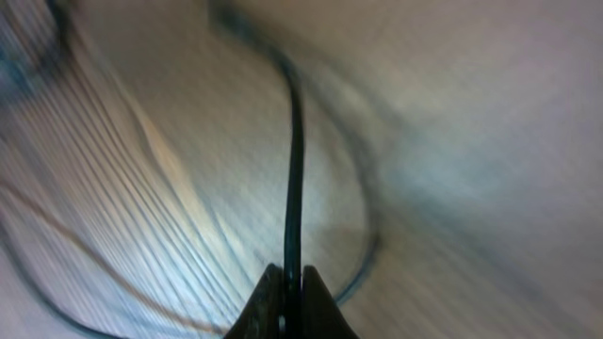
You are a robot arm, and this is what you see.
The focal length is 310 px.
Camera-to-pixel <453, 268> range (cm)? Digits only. 14.5
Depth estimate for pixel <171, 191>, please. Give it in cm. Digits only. 17.2
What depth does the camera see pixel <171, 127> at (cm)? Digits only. 17.3
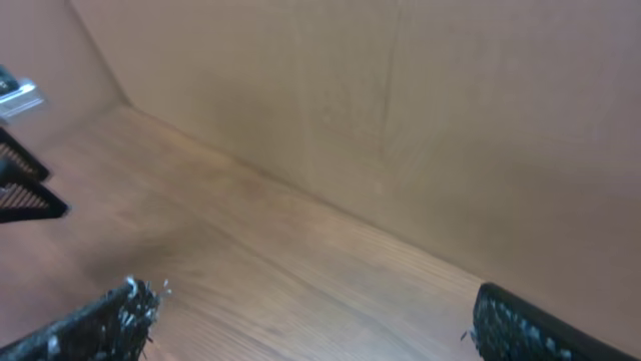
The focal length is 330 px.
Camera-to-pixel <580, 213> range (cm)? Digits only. 36.9
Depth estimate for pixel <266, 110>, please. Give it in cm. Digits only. 59.8
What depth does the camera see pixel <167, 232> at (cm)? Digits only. 66.8
